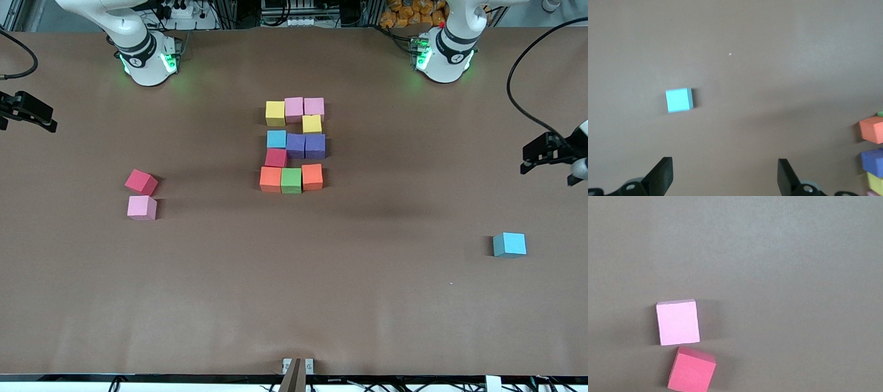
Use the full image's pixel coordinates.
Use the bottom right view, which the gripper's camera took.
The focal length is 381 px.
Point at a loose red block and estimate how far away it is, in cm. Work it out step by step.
Location: (691, 372)
Edges: (672, 366), (712, 378)
Span in pixels = √((712 − 672)² + (378 − 366)²) = 42 px
Real span ≈ 6.3 cm
Depth = focal length × real span / span in pixels = 381 × 6.3 / 42 = 57.1 cm
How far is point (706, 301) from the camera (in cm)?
61.7
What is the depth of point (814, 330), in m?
0.626
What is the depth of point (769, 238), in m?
0.595
